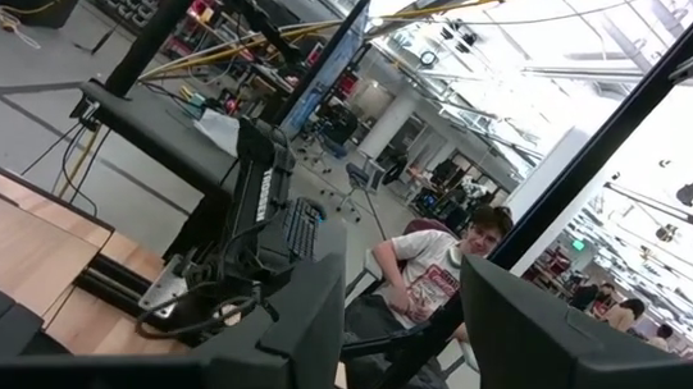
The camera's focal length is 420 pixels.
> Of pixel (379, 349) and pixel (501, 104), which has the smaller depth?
pixel (379, 349)
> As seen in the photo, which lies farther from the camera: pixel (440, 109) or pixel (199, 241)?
pixel (440, 109)
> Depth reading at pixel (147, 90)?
45.0 in
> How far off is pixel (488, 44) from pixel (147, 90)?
174.1 in
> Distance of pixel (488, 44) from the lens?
185.3 in
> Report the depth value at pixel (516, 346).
2.8 in
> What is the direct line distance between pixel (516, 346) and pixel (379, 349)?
27.6 in
